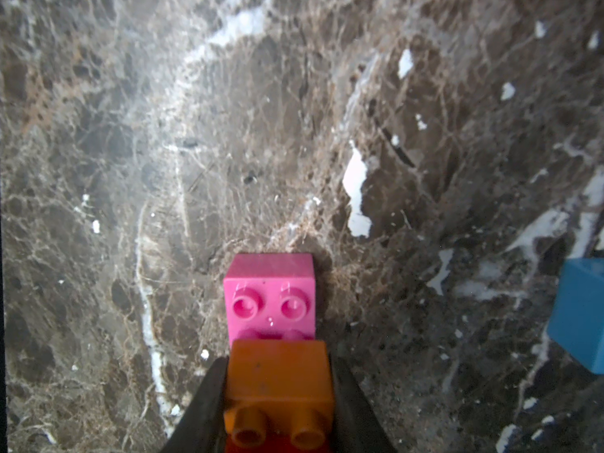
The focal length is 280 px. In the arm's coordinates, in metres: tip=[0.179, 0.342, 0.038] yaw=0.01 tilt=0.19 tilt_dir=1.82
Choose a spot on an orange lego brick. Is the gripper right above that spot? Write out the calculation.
Orange lego brick: at (278, 378)
Spot straight below the gripper: (275, 371)
Offset right in the picture ≈ 0.001 m
Offset up in the picture ≈ 0.011 m, after correcting for the viewing angle (in raw pixels, the point is below the landing spot)
Picture right, in the arm's axes = (cos(yaw), sin(yaw)) = (cos(0.01), sin(0.01)) = (1.000, 0.010)
Picture up, in the arm's axes = (-sin(yaw), cos(yaw)) = (-0.010, 1.000)
Move = offset right · picture right + offset up · picture up = 0.001 · (1.000, 0.010) + 0.011 · (-0.010, 1.000) = (0.001, 0.011) m
Goal = tip + move = (0.179, 0.342) + (0.001, 0.011) = (0.180, 0.353) m
Length of the move = √(0.001² + 0.011²) = 0.011 m
Lined up (within 0.02 m)? 0.011 < 0.02, so yes
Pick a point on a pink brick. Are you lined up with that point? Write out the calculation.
Pink brick: at (267, 282)
Spot straight below the gripper: (275, 371)
Offset right in the picture ≈ -0.003 m
Offset up in the picture ≈ 0.029 m
Picture right, in the arm's axes = (cos(yaw), sin(yaw)) = (cos(0.01), sin(0.01)) = (1.000, 0.010)
Picture up, in the arm's axes = (-sin(yaw), cos(yaw)) = (-0.010, 1.000)
Move = offset right · picture right + offset up · picture up = -0.003 · (1.000, 0.010) + 0.029 · (-0.010, 1.000) = (-0.003, 0.029) m
Goal = tip + move = (0.179, 0.342) + (-0.003, 0.029) = (0.176, 0.371) m
Length of the move = √((-0.003)² + 0.029²) = 0.029 m
Lined up (within 0.02 m)? 0.029 ≥ 0.02, so no
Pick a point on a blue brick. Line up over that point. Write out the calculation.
Blue brick: at (597, 285)
Spot straight below the gripper: (275, 371)
Offset right in the picture ≈ 0.106 m
Offset up in the picture ≈ 0.030 m
Picture right, in the arm's axes = (cos(yaw), sin(yaw)) = (cos(0.01), sin(0.01)) = (1.000, 0.010)
Picture up, in the arm's axes = (-sin(yaw), cos(yaw)) = (-0.010, 1.000)
Move = offset right · picture right + offset up · picture up = 0.106 · (1.000, 0.010) + 0.030 · (-0.010, 1.000) = (0.106, 0.031) m
Goal = tip + move = (0.179, 0.342) + (0.106, 0.031) = (0.285, 0.373) m
Length of the move = √(0.106² + 0.031²) = 0.110 m
Lined up before the move (within 0.02 m)? 0.110 ≥ 0.02, so no
